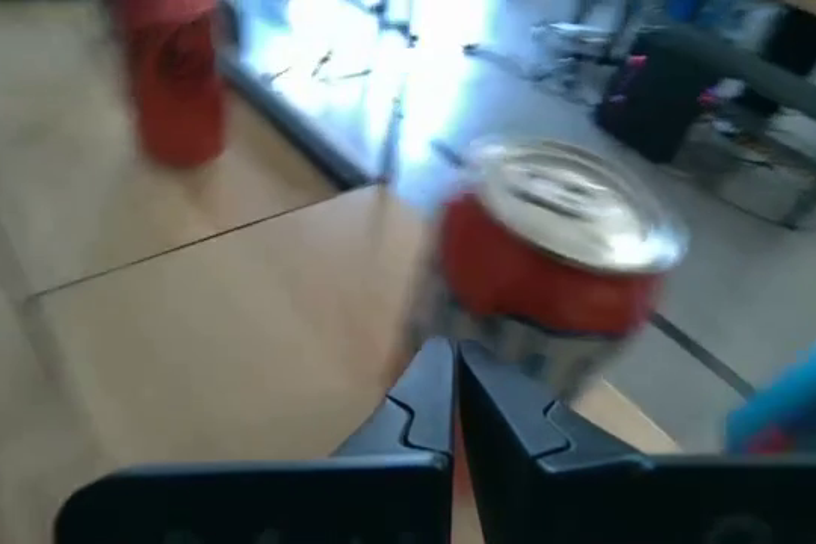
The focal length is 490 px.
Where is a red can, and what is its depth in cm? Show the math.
Location: (165, 24)
Opposite edges: (131, 86), (219, 77)
Span in pixels = √((219 − 131)² + (86 − 77)²) = 88 px
Real span ≈ 5.5 cm
Depth = focal length × real span ÷ span in pixels = 490 × 5.5 ÷ 88 = 30.6 cm
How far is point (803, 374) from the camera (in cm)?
13.4
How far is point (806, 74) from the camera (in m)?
2.344
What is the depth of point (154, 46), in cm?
29.1
